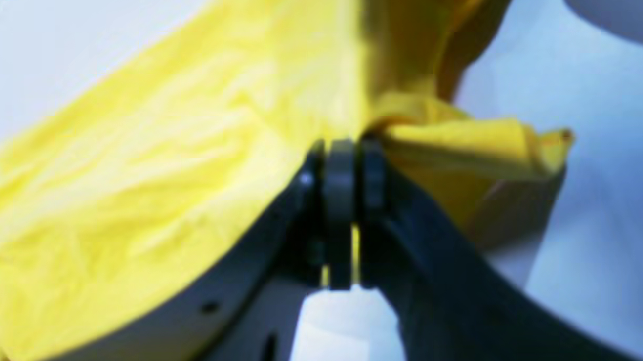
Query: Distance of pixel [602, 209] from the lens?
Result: Looks like 15.5cm.
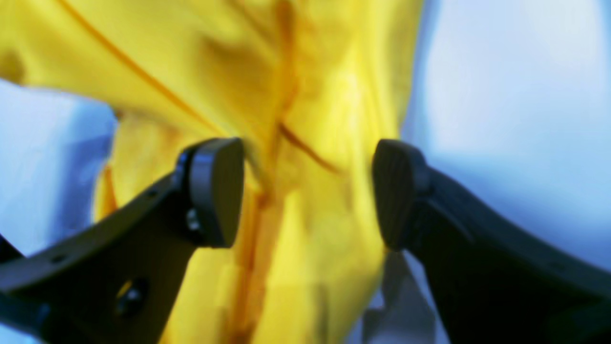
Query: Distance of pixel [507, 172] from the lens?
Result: Looks like 12.0cm.
